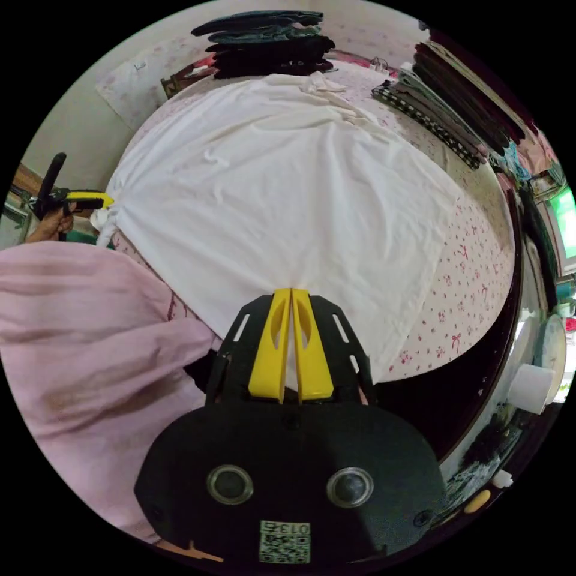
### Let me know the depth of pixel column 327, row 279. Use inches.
6 in

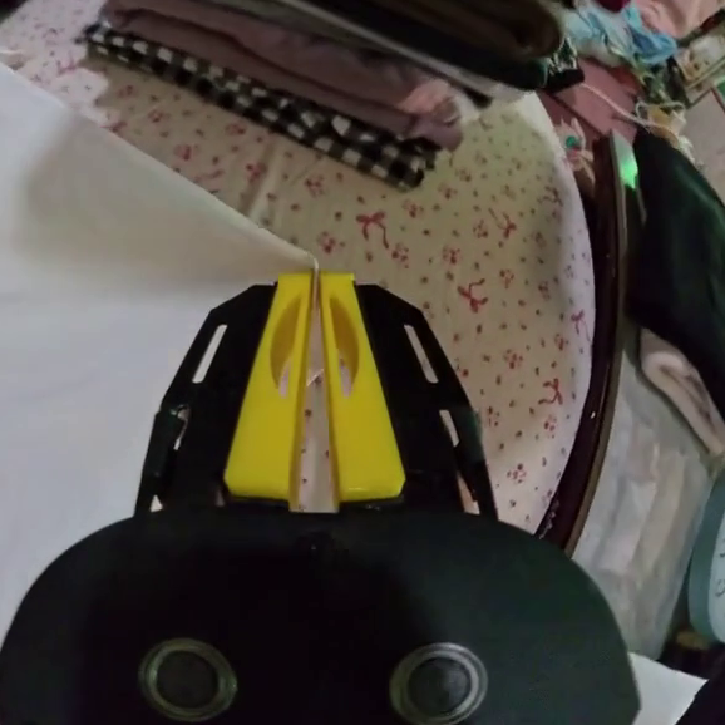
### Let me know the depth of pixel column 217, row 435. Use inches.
3 in

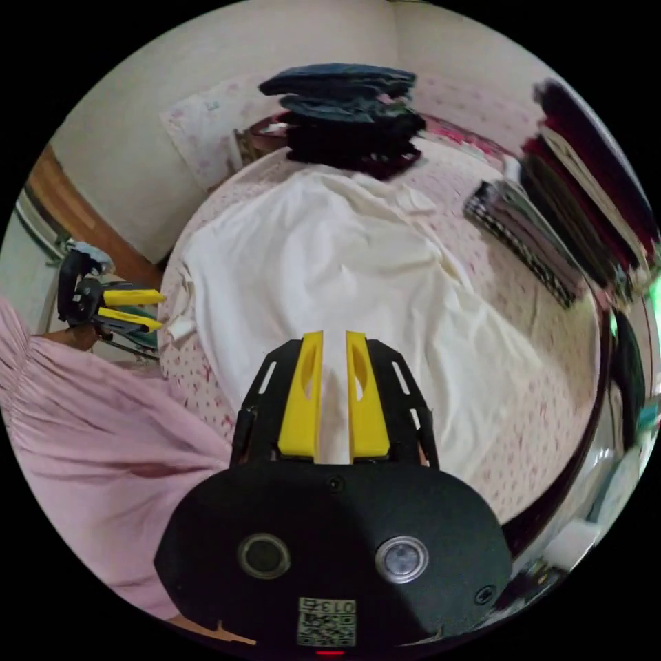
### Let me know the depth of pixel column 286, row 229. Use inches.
12 in

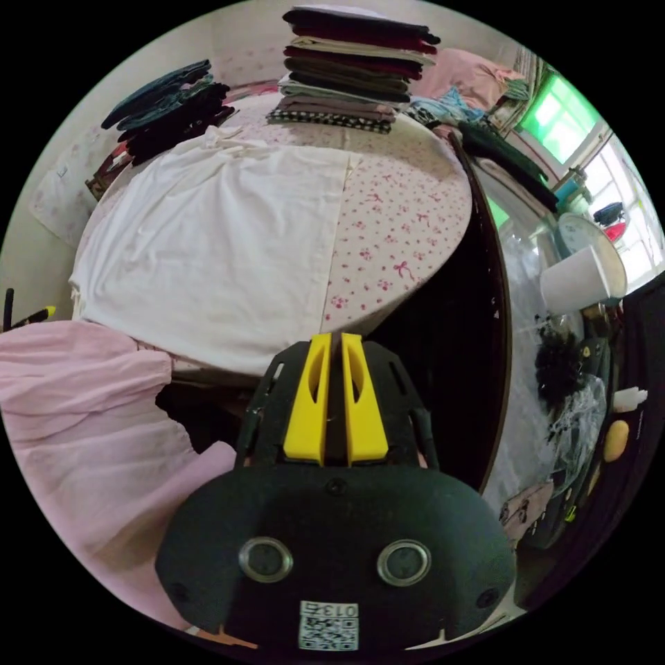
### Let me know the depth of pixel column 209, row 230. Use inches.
9 in

